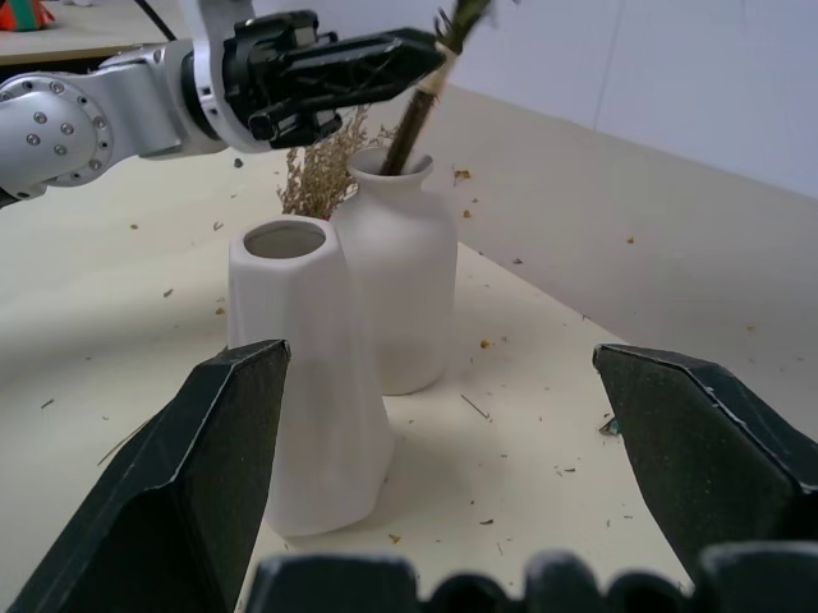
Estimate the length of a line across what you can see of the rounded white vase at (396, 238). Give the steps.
Actual size: about 14.3 cm
Endpoints: (370, 148), (438, 377)
Size in pixels = sqrt((438 - 370)^2 + (377 - 148)^2) = 239 px
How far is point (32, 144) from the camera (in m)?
0.25
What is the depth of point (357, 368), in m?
0.21
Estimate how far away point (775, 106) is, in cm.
54.0
